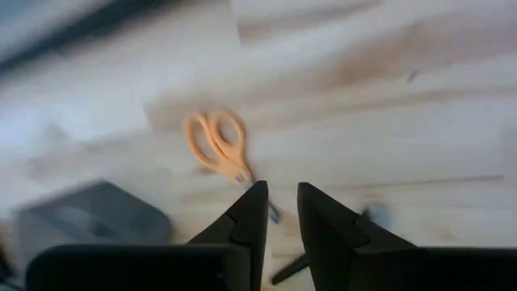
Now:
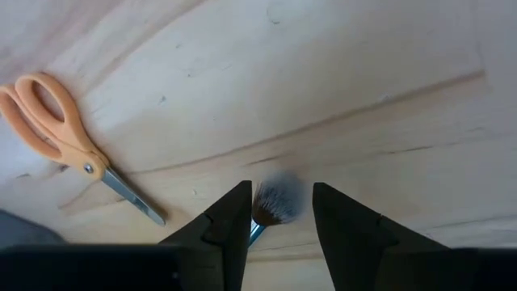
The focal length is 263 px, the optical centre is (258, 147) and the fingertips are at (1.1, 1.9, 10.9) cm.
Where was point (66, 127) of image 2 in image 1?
[234, 149]
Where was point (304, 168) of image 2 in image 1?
[391, 205]
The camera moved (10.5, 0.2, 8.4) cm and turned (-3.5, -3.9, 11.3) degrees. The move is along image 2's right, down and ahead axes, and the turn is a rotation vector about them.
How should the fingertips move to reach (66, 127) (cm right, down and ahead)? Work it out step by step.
Same point in image 1: (234, 149)
Lens distortion: small
Without the rotation = (234, 149) rotated by (3.5, 3.9, -11.3) degrees = (251, 136)
Parallax in x = 251 − 66 = 185 px
Pixels from centre = 251 − 258 = -7 px
Depth = (focal length × move right − pixels from centre × move ahead) / parallax = (263 × 10.5 − (-7) × 8.4) / 185 = (2761.5 − (-58.8)) / 185 = 2820.3 / 185 = 15.2 cm
Right of the camera = (x − centre x) × depth / focal length = (66 − 258) × 15.2 / 263 = -11.1 cm
Down from the camera = (y − centre y) × depth / focal length = (127 − 147) × 15.2 / 263 = -1.2 cm
From the fingertips = (right, down, depth) − fingertips = (-11.1, -1.2, 15.2) − (1.1, 1.9, 10.9) = (-12.2, -3.1, 4.3) cm
Between the fingers? no
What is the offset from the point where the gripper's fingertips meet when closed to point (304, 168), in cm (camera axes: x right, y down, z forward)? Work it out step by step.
Same point in image 1: (391, 205)
Lens distortion: small
Without the rotation = (391, 205) rotated by (3.5, 3.9, -11.3) degrees = (421, 161)
Parallax in x = 421 − 304 = 117 px
Pixels from centre = 421 − 258 = 163 px
Depth = (focal length × move right − pixels from centre × move ahead) / parallax = (263 × 10.5 − 163 × 8.4) / 117 = (2761.5 − 1369.2) / 117 = 1392.3 / 117 = 11.9 cm
Right of the camera = (x − centre x) × depth / focal length = (304 − 258) × 11.9 / 263 = 2.1 cm
Down from the camera = (y − centre y) × depth / focal length = (168 − 147) × 11.9 / 263 = 1.0 cm
From the fingertips = (right, down, depth) − fingertips = (2.1, 1.0, 11.9) − (1.1, 1.9, 10.9) = (1.0, -0.9, 1.0) cm
Between the fingers? maybe
